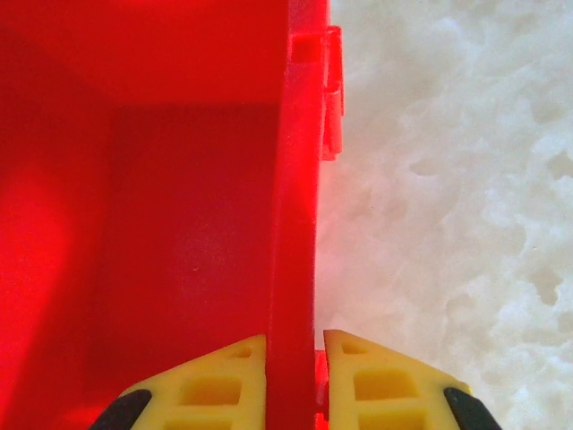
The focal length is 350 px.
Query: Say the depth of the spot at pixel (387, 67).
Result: ~6.3 inches.
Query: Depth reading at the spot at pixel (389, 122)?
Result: ~6.1 inches.
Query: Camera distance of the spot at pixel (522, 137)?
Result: ~5.7 inches.
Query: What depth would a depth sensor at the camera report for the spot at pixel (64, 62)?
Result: ~5.3 inches.
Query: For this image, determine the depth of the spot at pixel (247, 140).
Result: ~6.2 inches.
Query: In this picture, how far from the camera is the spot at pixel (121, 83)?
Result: ~5.9 inches.
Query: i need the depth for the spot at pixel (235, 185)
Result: ~6.2 inches.
